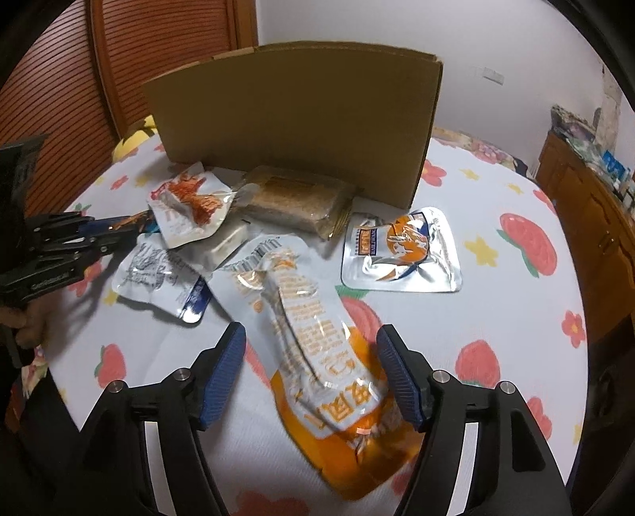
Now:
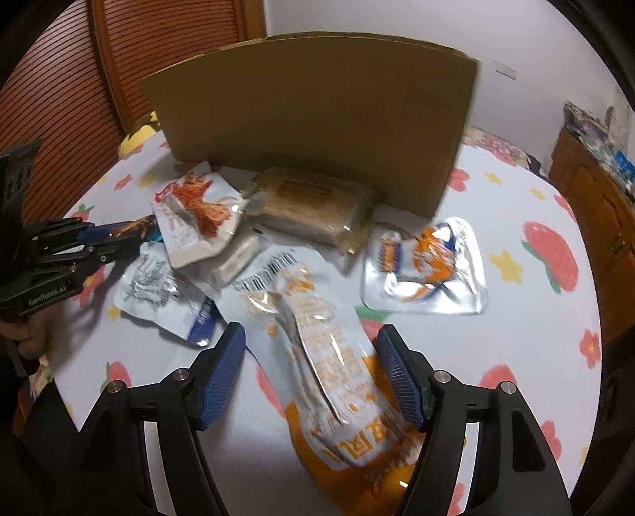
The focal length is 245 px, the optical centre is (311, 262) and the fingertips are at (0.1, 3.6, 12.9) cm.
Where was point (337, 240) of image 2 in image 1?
[318, 227]
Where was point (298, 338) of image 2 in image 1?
[282, 308]
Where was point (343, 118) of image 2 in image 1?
[324, 120]
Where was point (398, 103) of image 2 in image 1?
[372, 105]
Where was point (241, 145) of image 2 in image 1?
[233, 146]
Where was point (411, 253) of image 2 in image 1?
[386, 236]
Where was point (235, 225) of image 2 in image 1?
[226, 213]
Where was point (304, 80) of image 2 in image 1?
[291, 86]
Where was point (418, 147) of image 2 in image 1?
[391, 144]
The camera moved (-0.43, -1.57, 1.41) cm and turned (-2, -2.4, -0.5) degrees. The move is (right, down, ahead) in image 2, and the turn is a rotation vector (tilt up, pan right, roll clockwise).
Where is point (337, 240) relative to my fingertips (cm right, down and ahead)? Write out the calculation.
In image 1: (318, 227)
Lens distortion: small
Without the rotation = (318, 227) rotated by (2, 2.4, 0.5) degrees = (329, 218)
Disparity in y = 218 - 240 = -22 px
Pixels from centre = 218 - 262 = -44 px
Depth = (focal length * move down - pixels from centre * move ahead) / disparity = (245 * (-1.57) - (-44) * 1.41) / (-22) = (-384.65 - (-62.04)) / (-22) = -322.61 / (-22) = 14.7 cm
Right of the camera = (x - centre x) * depth / focal length = (337 - 311) * 14.7 / 245 = 1.6 cm
Down from the camera = (y - centre y) * depth / focal length = (240 - 262) * 14.7 / 245 = -1.3 cm
From the fingertips = (right, down, depth) - fingertips = (1.6, -1.3, 14.7) - (0.1, 3.6, 12.9) = (1.5, -4.9, 1.8) cm
Would closing now pinch that exact spot? no
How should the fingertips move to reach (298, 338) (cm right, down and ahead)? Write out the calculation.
In image 1: (282, 308)
Lens distortion: small
Without the rotation = (282, 308) rotated by (2, 2.4, 0.5) degrees = (292, 299)
Disparity in y = 299 - 338 = -39 px
Pixels from centre = 299 - 262 = 37 px
Depth = (focal length * move down - pixels from centre * move ahead) / disparity = (245 * (-1.57) - 37 * 1.41) / (-39) = (-384.65 - 52.17) / (-39) = -436.82 / (-39) = 11.2 cm
Right of the camera = (x - centre x) * depth / focal length = (298 - 311) * 11.2 / 245 = -0.6 cm
Down from the camera = (y - centre y) * depth / focal length = (338 - 262) * 11.2 / 245 = 3.5 cm
From the fingertips = (right, down, depth) - fingertips = (-0.6, 3.5, 11.2) - (0.1, 3.6, 12.9) = (-0.7, -0.1, -1.7) cm
Would closing now pinch that exact spot? yes
